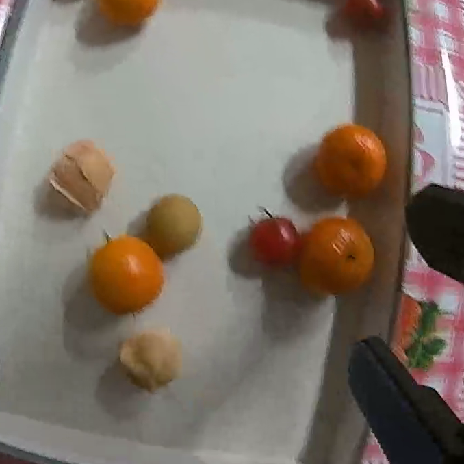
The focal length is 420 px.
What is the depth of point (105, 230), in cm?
21.3
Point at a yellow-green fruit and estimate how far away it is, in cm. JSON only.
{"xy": [172, 228], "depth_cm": 18.8}
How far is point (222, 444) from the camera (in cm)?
20.2
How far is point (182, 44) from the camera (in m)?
0.22
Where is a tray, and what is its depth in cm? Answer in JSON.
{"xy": [214, 102], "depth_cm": 21.5}
